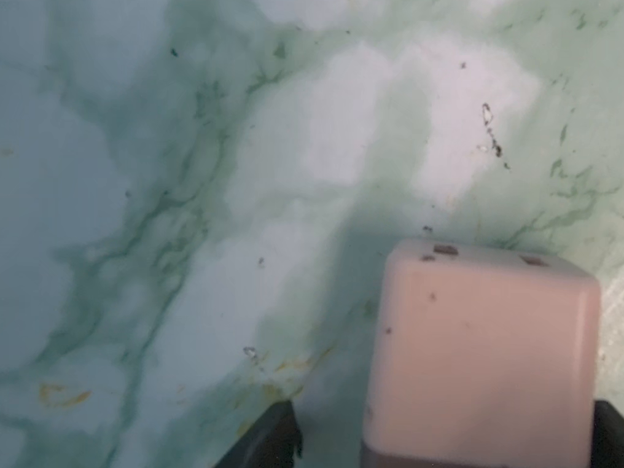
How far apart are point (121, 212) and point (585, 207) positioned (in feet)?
0.351

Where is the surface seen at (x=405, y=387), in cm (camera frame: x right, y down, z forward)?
(1.6, 2.4, 7.1)

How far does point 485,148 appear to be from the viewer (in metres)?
0.086

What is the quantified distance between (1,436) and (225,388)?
0.054 metres

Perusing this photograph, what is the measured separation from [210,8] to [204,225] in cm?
4.6

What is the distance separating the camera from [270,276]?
0.338 ft

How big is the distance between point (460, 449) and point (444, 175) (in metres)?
0.051

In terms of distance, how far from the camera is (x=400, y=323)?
0.070 m

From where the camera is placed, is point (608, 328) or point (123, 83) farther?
point (123, 83)

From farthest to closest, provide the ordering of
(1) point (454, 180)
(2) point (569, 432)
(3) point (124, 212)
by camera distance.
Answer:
1. (3) point (124, 212)
2. (1) point (454, 180)
3. (2) point (569, 432)

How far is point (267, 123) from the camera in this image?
0.099 meters

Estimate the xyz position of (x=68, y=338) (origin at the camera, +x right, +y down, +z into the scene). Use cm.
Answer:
(-5.3, 2.2, 11.9)

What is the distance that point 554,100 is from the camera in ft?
0.262

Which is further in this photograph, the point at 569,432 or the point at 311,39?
the point at 311,39

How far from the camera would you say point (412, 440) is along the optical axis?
72 mm

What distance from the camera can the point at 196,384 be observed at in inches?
4.38

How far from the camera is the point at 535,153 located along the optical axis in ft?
0.271

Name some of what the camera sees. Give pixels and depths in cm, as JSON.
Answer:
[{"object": "pinkish cube charger", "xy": [479, 387], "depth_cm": 6.7}]
